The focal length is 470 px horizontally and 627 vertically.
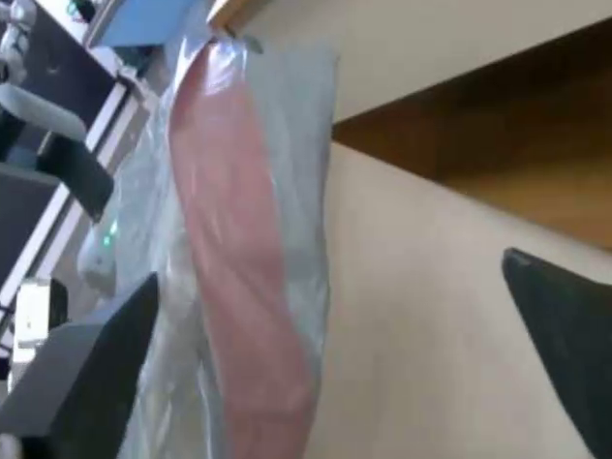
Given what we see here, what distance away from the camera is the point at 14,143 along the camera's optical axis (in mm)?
1899

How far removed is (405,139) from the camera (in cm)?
70.1

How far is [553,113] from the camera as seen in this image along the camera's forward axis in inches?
23.70

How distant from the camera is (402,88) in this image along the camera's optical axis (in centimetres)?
48.9

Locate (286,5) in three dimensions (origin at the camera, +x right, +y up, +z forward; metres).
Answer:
(-0.020, 0.168, 0.470)

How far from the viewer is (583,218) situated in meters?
0.514

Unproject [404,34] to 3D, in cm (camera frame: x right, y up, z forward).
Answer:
(9.0, 13.5, 43.5)

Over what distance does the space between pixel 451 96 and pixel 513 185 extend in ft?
0.673

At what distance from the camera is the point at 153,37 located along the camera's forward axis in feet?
15.119

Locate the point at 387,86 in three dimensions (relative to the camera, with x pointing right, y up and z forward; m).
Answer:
(0.086, 0.112, 0.497)

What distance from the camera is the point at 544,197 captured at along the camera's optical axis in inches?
22.04

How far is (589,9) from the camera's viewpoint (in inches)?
13.52

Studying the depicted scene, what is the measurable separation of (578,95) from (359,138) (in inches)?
10.67

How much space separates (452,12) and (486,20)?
2.8 centimetres

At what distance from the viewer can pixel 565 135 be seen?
57.5 centimetres

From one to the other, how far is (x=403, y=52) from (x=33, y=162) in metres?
1.953
